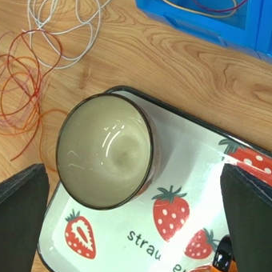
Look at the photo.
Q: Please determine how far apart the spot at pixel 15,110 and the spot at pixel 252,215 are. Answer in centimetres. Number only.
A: 51.4
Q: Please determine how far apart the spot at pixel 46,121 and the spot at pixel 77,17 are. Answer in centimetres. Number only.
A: 16.4
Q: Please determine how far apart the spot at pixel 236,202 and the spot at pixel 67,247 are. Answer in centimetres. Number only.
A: 39.0
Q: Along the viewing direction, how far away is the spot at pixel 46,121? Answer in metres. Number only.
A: 0.524
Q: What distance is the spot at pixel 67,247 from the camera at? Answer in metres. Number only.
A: 0.469
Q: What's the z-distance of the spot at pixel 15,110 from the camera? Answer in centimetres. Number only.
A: 56.1
